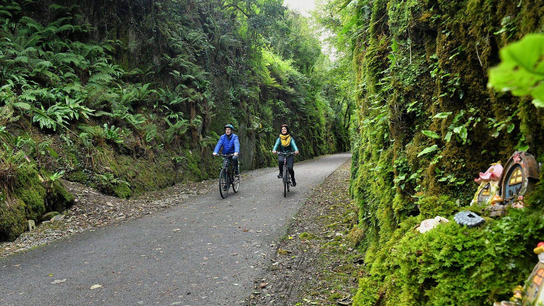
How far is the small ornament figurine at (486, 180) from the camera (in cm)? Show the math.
Edges: (493, 163), (485, 204)
Real size ≈ 29.9 cm
Size in the image = √((493 − 485)² + (204 − 163)²) = 42 px
Focal length ≈ 320 px
Depth = focal length × real size / size in the image = 320 × 29.9 / 42 = 227.8 cm
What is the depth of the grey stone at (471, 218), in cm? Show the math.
Edges: (454, 215), (483, 223)
Real size ≈ 19.4 cm
Size in the image = √((483 − 454)² + (223 − 215)²) = 30 px
Depth = focal length × real size / size in the image = 320 × 19.4 / 30 = 206.9 cm
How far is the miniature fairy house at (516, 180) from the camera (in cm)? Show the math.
Edges: (516, 150), (516, 200)
Real size ≈ 30.1 cm
Size in the image = 200 − 150 = 50 px
Depth = focal length × real size / size in the image = 320 × 30.1 / 50 = 192.6 cm
